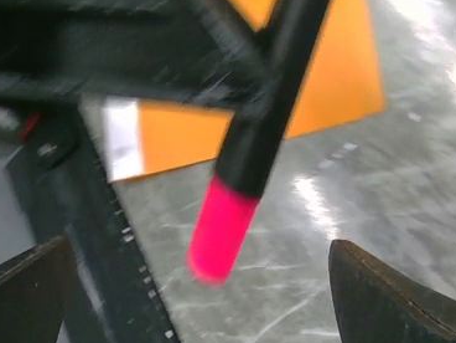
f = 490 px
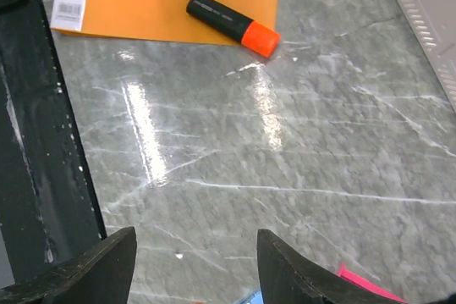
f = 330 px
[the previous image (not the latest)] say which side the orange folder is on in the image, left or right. right
